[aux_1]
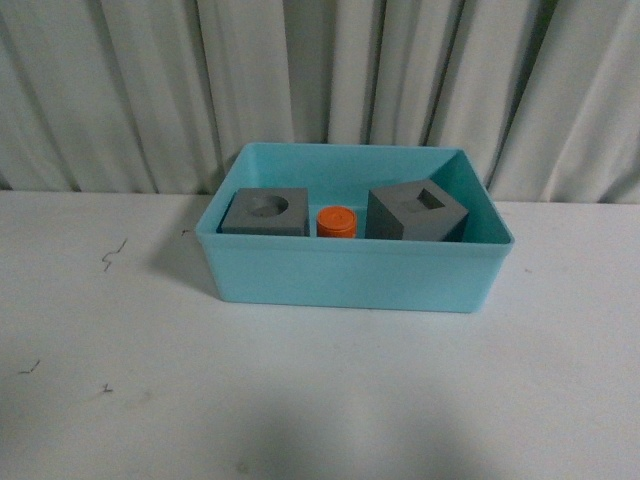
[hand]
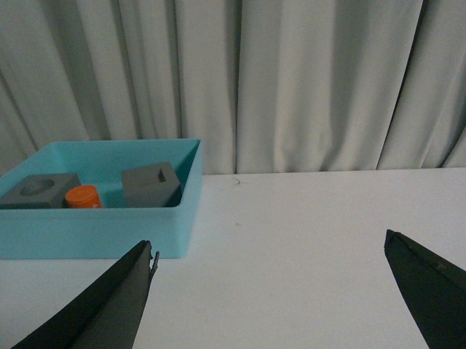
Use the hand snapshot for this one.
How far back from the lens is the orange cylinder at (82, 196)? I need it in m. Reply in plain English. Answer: About 0.451 metres.
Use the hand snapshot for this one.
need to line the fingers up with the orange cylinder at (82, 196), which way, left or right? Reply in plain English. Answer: Confirmed: left.
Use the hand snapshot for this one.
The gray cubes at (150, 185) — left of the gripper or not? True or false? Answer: true
